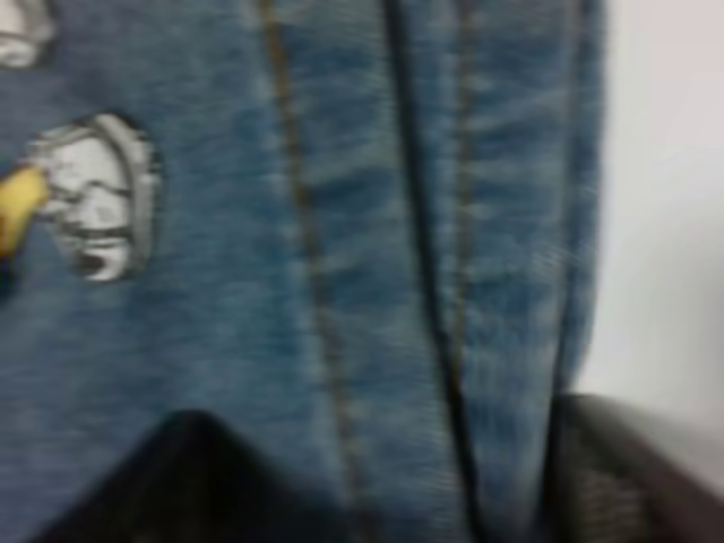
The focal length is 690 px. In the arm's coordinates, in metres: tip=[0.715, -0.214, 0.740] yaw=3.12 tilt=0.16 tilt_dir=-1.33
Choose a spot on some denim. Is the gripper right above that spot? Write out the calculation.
Denim: at (275, 316)
Spot straight below the gripper: (379, 445)
Error right in the image: about -0.017 m
Error up in the image: about 0.025 m
Image right, in the arm's axes = (cos(yaw), sin(yaw)) = (cos(3.12), sin(3.12)) = (-1.000, 0.022)
Image up, in the arm's axes = (-sin(yaw), cos(yaw)) = (-0.022, -1.000)
Move = error right * image right + error up * image up = -0.017 * (-1.000, 0.022) + 0.025 * (-0.022, -1.000) = (0.016, -0.025) m
New position = tip + move = (0.715, -0.214) + (0.016, -0.025) = (0.731, -0.239) m
Length of the move = sqrt(0.016^2 + (-0.025)^2) = 0.030 m
Lined up (within 0.02 m)? 0.030 >= 0.02, so no
